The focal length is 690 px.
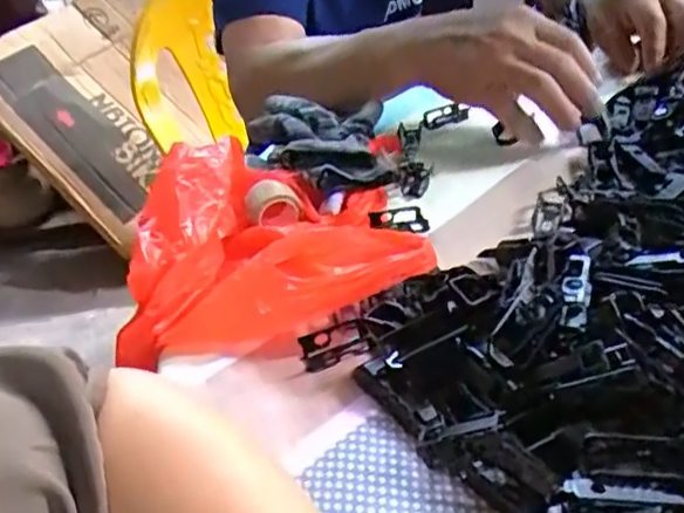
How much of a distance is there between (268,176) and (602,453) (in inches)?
11.71

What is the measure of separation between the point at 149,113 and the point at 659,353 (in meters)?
1.77

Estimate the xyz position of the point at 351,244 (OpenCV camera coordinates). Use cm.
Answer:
(0.6, -0.7, 41.9)

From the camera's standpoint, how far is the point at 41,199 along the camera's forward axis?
2.24 m

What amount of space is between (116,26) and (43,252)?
0.77m

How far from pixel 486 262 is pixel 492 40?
19.4 centimetres

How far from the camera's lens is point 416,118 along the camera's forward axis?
2.059 feet

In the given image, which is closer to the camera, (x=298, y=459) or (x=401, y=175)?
(x=298, y=459)

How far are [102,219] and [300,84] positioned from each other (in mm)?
1494

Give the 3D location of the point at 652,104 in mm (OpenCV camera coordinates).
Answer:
(251, -123, 562)

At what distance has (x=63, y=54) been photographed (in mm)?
2235

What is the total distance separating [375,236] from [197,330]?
0.12 metres

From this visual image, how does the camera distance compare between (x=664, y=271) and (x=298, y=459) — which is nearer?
(x=298, y=459)

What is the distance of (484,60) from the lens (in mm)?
553

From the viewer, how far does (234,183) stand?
1.588 ft

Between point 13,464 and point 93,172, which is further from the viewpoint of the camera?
point 93,172

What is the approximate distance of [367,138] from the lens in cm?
56.8

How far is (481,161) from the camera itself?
1.825 feet

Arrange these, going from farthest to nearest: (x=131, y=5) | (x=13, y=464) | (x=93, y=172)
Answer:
(x=131, y=5), (x=93, y=172), (x=13, y=464)

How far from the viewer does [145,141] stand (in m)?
2.05

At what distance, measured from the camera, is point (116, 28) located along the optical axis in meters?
2.24

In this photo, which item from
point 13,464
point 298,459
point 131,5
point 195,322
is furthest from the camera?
point 131,5

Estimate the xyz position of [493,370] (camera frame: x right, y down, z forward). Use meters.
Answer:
(0.072, 0.054, 0.330)
